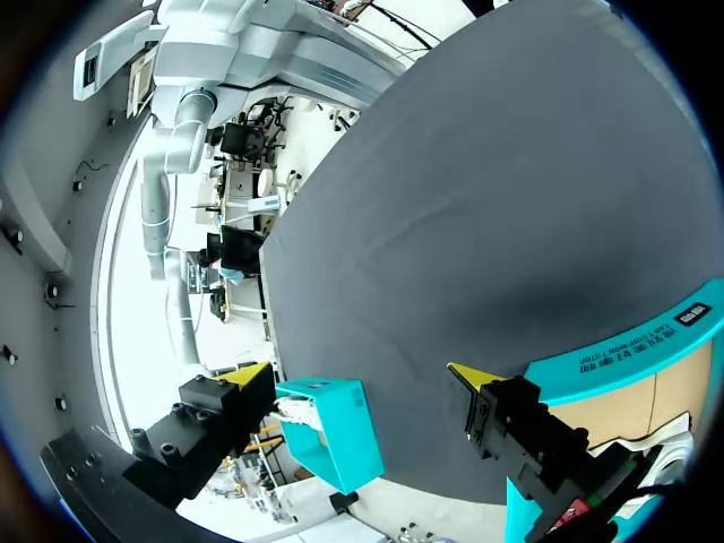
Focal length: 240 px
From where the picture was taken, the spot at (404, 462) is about 44.9 cm away.
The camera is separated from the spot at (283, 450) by 262.1 cm.
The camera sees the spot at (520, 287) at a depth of 28.7 cm.
